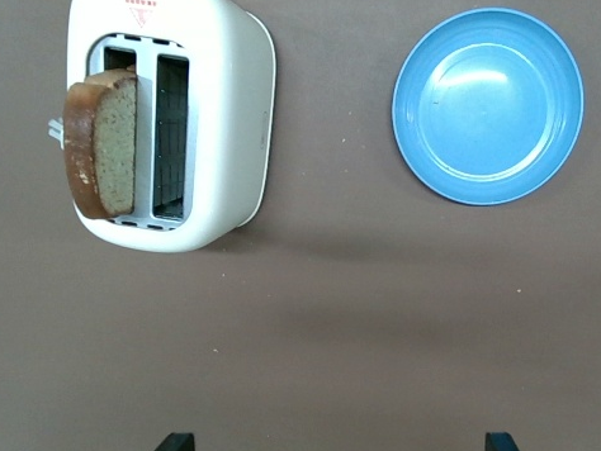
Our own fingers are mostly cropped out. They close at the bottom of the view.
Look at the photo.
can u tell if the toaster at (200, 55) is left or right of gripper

left

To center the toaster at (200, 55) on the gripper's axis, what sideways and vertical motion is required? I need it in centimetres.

left by 12.2 and up by 19.8

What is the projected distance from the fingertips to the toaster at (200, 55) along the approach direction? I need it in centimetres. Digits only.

22.8

